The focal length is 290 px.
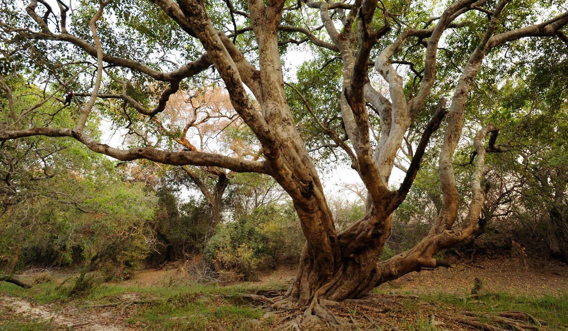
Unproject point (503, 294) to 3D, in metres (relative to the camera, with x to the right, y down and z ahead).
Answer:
(4.67, 2.75, 6.14)

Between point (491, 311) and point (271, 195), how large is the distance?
1199cm

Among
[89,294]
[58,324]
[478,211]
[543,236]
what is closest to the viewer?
[58,324]

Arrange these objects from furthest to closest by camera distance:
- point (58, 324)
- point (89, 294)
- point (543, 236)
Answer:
1. point (543, 236)
2. point (89, 294)
3. point (58, 324)

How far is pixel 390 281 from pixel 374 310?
14.4 ft

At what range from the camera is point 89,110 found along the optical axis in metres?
4.00

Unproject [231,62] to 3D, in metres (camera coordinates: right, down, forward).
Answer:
(-0.54, -1.06, 2.99)

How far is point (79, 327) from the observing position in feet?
13.8

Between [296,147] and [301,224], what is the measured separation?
49.8 inches

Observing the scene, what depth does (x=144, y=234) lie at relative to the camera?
13.5 m

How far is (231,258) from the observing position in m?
11.3

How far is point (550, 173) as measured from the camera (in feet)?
26.0

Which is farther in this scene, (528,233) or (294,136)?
(528,233)

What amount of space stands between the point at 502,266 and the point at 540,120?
5601mm

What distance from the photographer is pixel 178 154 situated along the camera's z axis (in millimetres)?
3404

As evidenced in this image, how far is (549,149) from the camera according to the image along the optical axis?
805cm

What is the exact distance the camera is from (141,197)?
11578 mm

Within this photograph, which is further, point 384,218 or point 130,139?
point 130,139

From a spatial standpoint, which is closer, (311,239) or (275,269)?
(311,239)

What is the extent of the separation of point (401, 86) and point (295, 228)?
356 inches

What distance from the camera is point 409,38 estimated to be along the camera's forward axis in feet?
25.6

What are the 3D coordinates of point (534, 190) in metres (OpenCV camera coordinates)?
(6.61, 0.66, 7.61)

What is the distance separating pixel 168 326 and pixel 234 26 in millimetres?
5981
